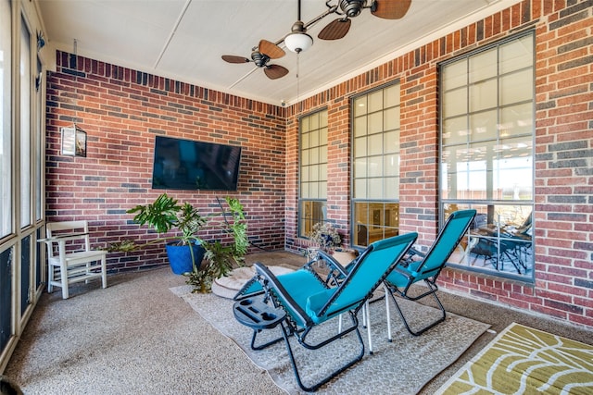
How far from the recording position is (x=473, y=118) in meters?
3.12

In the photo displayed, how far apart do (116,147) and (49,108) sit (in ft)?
2.67

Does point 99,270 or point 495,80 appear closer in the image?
point 495,80

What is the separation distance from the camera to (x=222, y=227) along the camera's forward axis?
16.1 ft

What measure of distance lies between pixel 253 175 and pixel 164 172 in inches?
61.9

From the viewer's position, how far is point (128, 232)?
13.5 feet

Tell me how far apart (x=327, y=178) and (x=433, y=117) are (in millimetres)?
1942

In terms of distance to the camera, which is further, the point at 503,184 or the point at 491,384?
the point at 503,184

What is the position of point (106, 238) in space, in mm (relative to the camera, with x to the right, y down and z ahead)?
(-2618, 560, 3943)

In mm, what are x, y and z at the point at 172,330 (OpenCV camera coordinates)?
(-1004, 1083, 2328)

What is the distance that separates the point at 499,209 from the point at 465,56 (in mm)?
1701

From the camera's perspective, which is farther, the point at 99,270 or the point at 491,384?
the point at 99,270

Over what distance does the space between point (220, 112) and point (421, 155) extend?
10.9ft

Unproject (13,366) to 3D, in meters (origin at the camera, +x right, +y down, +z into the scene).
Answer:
(-1.79, 1.07, 1.81)

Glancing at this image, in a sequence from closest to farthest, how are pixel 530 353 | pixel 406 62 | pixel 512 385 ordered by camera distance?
pixel 512 385 → pixel 530 353 → pixel 406 62

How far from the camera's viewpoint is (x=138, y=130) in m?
4.18

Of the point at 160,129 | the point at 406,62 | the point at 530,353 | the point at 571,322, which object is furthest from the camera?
the point at 160,129

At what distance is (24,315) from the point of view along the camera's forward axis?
7.89 ft

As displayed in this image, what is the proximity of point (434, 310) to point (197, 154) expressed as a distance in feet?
12.6

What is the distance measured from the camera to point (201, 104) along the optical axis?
475 cm

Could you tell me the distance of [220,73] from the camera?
171 inches

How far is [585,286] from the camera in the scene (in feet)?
7.73

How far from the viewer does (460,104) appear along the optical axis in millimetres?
3232
